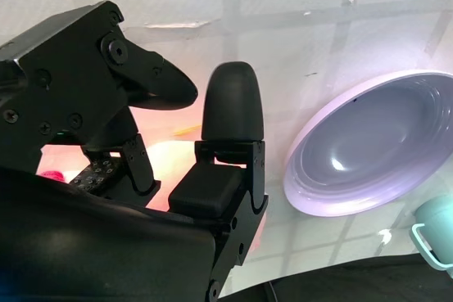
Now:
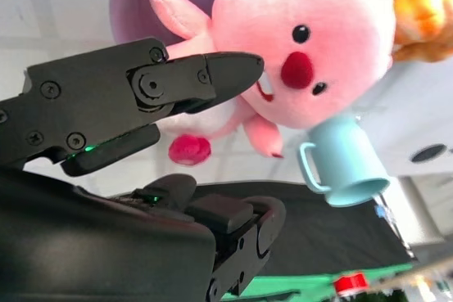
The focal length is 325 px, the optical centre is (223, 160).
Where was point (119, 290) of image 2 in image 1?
on the gripper
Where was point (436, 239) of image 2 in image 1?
out of view
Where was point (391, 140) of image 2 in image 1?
out of view
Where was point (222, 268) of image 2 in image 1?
on the gripper
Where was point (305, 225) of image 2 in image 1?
[405, 290]
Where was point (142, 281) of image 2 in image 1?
on the gripper
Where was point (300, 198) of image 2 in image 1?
[392, 262]
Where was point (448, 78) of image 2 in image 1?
out of view
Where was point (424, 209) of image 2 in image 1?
out of view
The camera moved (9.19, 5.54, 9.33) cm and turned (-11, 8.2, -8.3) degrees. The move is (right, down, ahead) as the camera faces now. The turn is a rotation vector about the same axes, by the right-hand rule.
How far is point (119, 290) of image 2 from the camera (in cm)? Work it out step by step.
Match in image 1: it moves with the camera, so can't triangulate
Depth: about 6.5 cm
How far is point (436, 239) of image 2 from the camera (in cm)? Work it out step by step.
Match in image 1: out of view, so can't triangulate
Depth: about 151.6 cm
